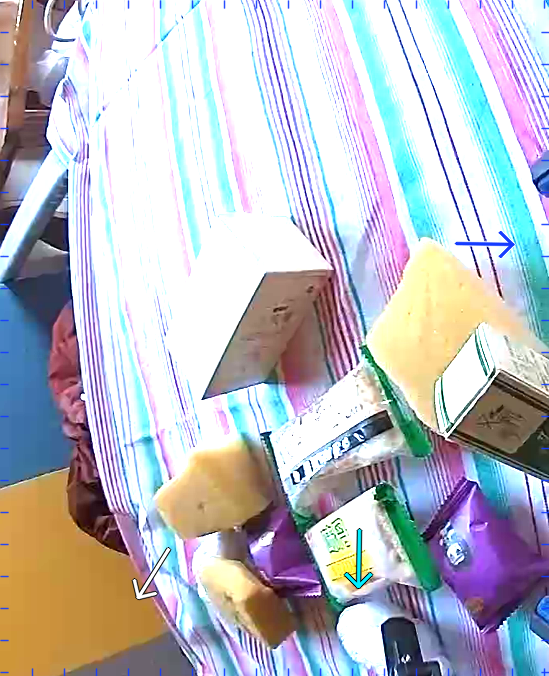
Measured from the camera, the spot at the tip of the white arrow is 87.9 centimeters away.
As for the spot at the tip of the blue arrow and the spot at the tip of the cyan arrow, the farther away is the spot at the tip of the cyan arrow.
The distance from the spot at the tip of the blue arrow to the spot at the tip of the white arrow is 95.4 centimeters.
